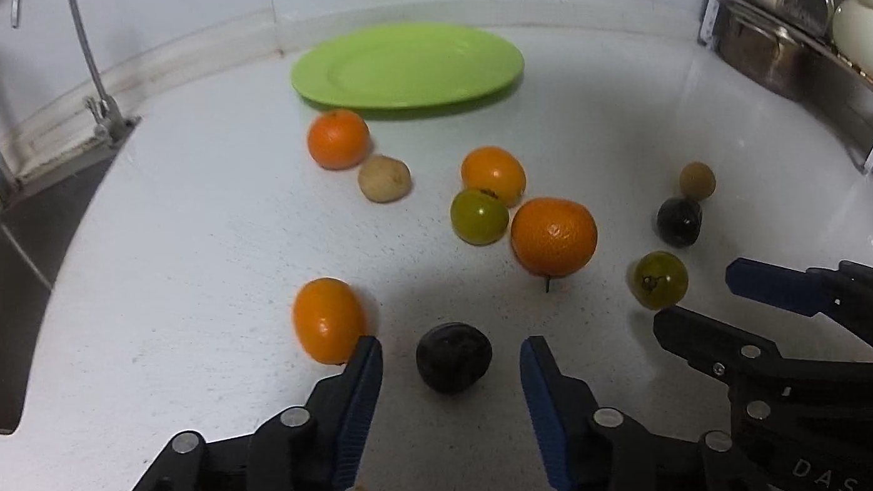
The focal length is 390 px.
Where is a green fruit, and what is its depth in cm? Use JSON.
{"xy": [478, 214], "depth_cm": 18.3}
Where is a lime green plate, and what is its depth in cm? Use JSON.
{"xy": [394, 64], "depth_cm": 34.9}
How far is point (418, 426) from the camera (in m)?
0.136
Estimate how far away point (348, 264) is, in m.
0.188
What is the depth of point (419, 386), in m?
0.147
